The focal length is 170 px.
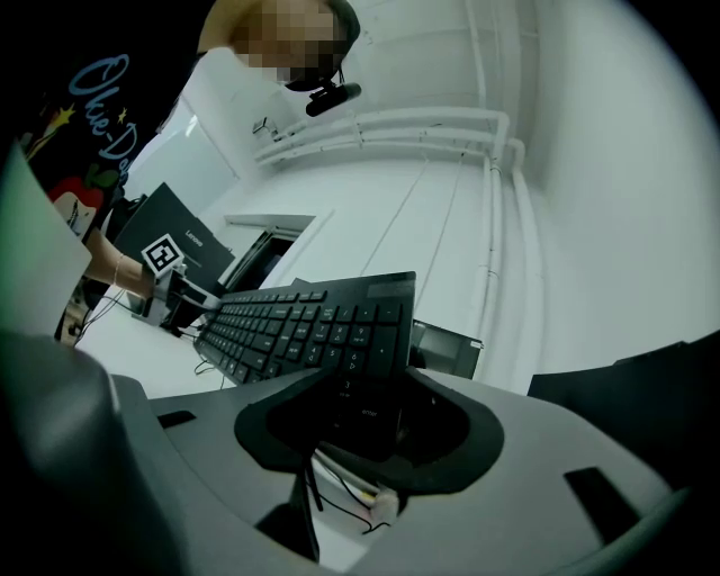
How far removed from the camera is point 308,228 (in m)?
1.11

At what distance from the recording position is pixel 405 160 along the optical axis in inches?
56.03

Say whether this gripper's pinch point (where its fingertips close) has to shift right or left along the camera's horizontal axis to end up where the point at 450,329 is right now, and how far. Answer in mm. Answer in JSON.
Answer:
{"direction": "right", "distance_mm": 315}

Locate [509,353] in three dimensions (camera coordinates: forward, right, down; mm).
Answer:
(462, 484, 235)

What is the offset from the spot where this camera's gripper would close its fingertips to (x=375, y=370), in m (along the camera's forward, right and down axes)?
(-0.008, 0.011, 0.000)

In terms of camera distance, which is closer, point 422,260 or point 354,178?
point 422,260

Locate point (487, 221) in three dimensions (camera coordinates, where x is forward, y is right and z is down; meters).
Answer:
(0.701, 0.583, -0.314)

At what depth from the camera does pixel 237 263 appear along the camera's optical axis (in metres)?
1.42

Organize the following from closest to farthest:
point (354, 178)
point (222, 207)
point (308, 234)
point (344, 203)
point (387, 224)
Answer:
point (387, 224), point (308, 234), point (344, 203), point (354, 178), point (222, 207)

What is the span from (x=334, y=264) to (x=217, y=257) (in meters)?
0.61

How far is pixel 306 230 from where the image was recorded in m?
1.11

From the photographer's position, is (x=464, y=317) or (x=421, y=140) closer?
(x=464, y=317)

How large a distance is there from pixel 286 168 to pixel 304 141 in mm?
919

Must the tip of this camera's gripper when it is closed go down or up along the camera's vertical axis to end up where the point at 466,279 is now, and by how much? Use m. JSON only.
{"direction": "up", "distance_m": 0.079}

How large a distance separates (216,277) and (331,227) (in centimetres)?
74.7

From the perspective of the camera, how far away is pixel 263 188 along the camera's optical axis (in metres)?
2.08

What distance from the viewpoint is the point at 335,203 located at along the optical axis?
124.3cm

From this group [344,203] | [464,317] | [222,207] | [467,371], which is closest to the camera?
[467,371]

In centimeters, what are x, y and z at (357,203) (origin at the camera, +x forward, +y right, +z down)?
(116.7, -7.9, -60.1)

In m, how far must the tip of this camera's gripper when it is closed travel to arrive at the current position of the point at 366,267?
0.75

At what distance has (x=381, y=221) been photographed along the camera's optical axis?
997mm

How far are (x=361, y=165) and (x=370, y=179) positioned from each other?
16.00 inches

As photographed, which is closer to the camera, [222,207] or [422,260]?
[422,260]

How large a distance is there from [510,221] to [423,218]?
50.8 cm

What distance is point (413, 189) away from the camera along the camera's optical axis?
1110 mm

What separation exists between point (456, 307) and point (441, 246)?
1.073ft

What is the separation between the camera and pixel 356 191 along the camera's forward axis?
1.26m
